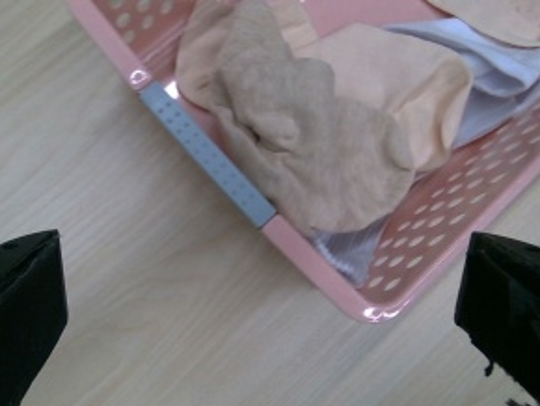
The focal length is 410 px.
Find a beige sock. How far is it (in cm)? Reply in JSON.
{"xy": [317, 146], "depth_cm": 20.4}
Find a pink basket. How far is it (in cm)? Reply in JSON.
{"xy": [460, 196], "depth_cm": 21.0}
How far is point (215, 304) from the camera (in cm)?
24.8
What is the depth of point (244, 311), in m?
0.248
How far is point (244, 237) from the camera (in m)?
0.254
